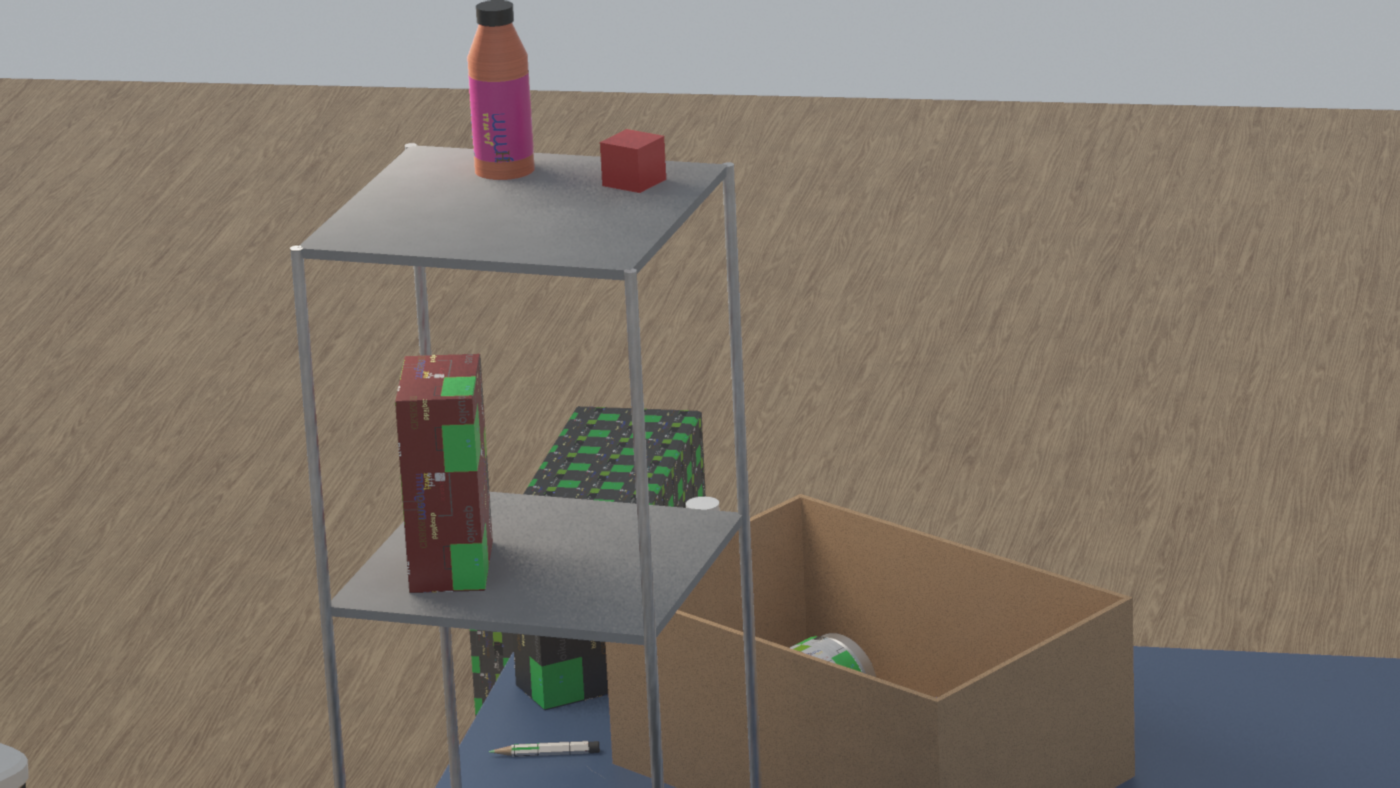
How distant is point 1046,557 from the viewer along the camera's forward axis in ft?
22.545

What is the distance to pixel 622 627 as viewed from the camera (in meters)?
3.748

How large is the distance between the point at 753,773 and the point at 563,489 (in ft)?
6.213

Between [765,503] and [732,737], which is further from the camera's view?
[765,503]

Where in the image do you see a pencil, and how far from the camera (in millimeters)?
(549, 749), 4249 millimeters

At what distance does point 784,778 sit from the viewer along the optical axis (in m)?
4.083

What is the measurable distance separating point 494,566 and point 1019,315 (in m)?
3.976

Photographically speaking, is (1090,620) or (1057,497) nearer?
(1090,620)

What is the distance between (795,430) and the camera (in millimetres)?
7362

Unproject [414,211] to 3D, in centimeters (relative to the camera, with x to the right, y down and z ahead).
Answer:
(-22.4, -14.3, 376.6)

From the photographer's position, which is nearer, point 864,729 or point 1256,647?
point 864,729

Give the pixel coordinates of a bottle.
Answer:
(500, 95)

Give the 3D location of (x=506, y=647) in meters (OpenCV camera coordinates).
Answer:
(-0.229, 0.300, 5.673)

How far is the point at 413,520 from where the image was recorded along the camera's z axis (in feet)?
12.480

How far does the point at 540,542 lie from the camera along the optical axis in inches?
153.98

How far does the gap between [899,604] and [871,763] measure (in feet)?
1.034

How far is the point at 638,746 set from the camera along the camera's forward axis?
13.784 ft

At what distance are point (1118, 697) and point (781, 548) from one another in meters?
0.378

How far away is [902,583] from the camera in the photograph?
428.1cm
